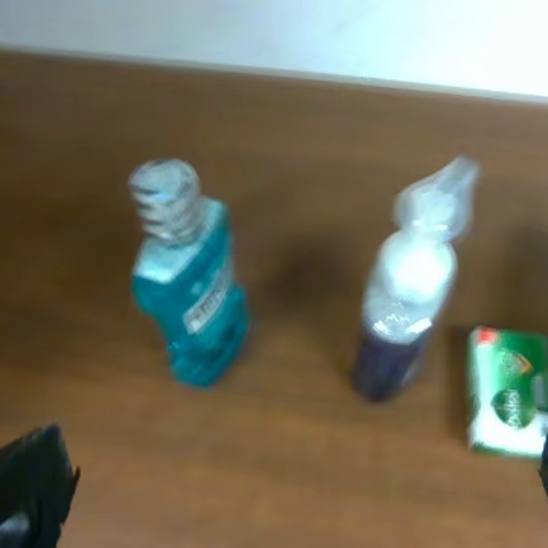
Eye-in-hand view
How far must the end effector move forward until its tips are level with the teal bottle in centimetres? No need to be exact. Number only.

17

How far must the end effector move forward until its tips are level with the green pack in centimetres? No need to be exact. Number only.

21

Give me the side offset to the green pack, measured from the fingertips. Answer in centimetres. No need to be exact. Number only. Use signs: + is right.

14

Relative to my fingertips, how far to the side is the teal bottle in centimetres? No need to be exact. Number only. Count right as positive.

-7

